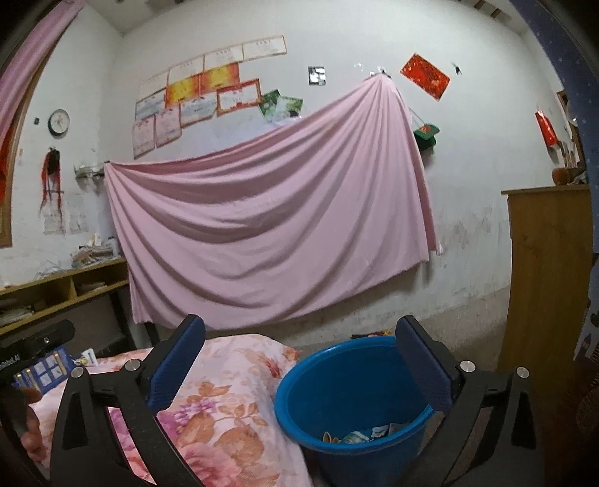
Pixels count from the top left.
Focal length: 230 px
Query: Estimate the camera's range to the spot at (137, 118).
Result: 112.7 cm
Query: Let me know the depth of the spot at (206, 248).
Result: 115.4 cm
Query: Calculate the distance from the spot at (327, 121) to the spot at (206, 248).
Result: 92.8 cm
Query: Quick one: depth of the spot at (184, 279)?
Result: 111.2 cm
Query: The spot at (299, 192) is it farther from camera than the spot at (343, 380)?
Result: Yes
